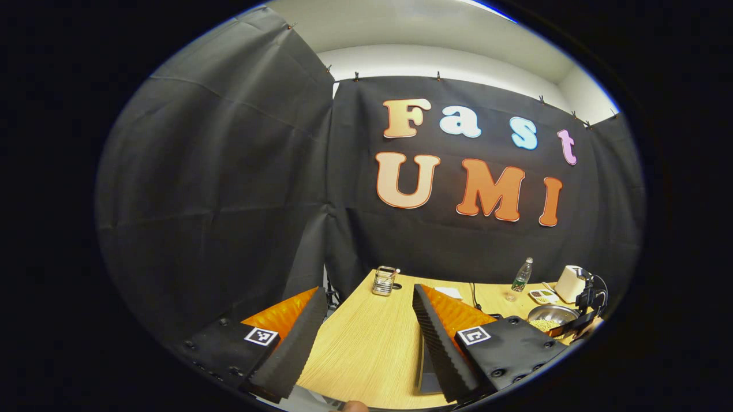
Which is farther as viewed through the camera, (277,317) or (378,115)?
(378,115)

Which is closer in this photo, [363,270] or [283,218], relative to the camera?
[283,218]

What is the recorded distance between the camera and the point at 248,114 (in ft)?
1.59

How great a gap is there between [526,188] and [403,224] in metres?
0.70

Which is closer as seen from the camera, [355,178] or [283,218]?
[283,218]

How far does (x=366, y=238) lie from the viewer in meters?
1.02

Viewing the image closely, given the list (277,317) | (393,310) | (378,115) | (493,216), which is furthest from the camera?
(378,115)

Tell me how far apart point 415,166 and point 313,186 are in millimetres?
577

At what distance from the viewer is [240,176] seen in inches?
21.08

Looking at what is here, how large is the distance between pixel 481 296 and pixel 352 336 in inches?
23.50

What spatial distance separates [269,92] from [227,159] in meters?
0.36

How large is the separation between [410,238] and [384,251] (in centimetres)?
16.9

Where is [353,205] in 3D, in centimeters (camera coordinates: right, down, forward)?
(-7.4, -0.6, 105.0)

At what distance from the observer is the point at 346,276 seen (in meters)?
1.07

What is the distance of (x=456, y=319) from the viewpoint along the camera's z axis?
0.254 feet

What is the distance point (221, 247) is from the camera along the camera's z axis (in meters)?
0.48

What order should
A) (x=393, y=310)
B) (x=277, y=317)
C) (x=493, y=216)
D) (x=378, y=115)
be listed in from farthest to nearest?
(x=378, y=115)
(x=493, y=216)
(x=393, y=310)
(x=277, y=317)

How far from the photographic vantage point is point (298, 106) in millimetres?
756

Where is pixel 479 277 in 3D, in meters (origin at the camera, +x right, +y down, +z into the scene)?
(0.586, 0.417, 0.762)

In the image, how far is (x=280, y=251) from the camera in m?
0.77

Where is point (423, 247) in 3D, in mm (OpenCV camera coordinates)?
(290, 238, 890)

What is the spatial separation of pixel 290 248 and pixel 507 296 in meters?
1.09

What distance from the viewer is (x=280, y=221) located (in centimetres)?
77.5
